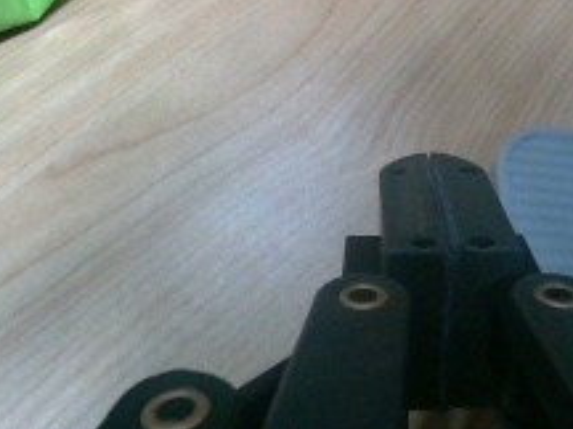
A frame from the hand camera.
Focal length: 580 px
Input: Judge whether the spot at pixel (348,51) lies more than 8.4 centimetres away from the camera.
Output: Yes.
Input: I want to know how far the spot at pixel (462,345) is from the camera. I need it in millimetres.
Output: ~79 millimetres.
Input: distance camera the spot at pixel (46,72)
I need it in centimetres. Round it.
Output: ~15 centimetres.
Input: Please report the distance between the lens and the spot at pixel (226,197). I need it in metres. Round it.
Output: ~0.13 metres.
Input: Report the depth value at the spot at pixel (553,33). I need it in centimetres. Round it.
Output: ~16 centimetres.
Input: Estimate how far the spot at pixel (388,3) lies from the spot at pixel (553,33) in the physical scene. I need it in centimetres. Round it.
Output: ~5 centimetres.
